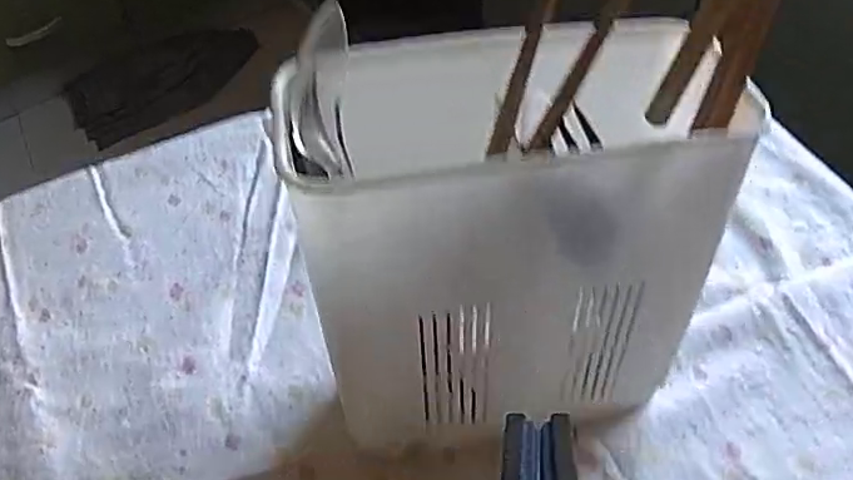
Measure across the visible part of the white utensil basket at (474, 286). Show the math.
Actual span ≈ 13.2 cm
Edge pixels: (305, 256), (732, 202)
Span in pixels = sqrt((732 - 305)^2 + (256 - 202)^2) = 430 px
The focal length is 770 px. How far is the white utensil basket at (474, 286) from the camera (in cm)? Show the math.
Depth = focal length * actual span / span in pixels = 770 * 13.2 / 430 = 23.6 cm
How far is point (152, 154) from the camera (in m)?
0.43
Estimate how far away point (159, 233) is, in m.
0.39
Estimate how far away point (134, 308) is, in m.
0.35
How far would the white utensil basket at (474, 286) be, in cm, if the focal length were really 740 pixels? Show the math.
Depth = focal length * actual span / span in pixels = 740 * 13.2 / 430 = 22.7 cm
